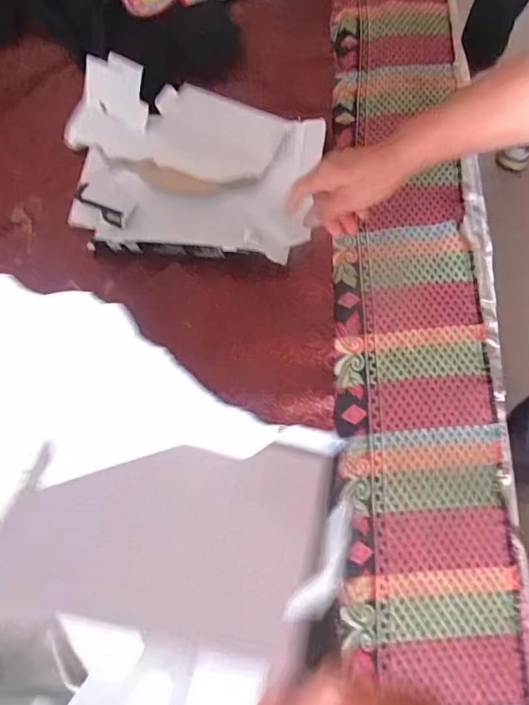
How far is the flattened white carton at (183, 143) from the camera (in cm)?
73.5
